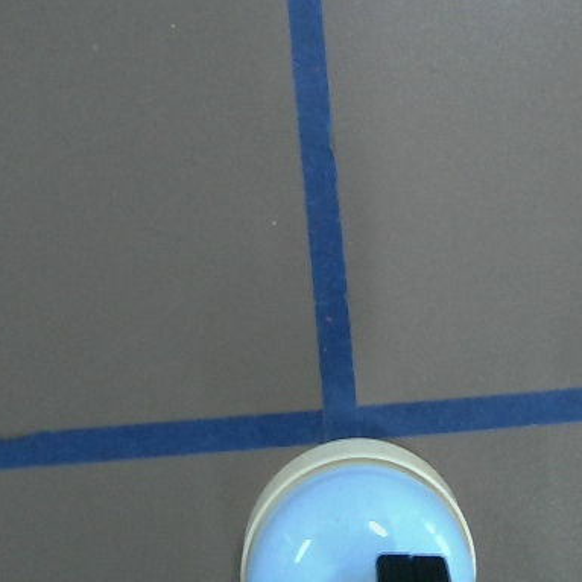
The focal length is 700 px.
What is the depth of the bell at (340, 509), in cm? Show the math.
Actual size ≈ 5.6 cm
Edges: (253, 509), (459, 509)
Apparent size = 459 - 253 = 206 px
Depth = focal length · actual size / apparent size = 700 · 5.6 / 206 = 19.0 cm
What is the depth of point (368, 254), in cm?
20.9
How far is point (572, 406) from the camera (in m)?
0.210
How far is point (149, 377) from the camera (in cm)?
20.5
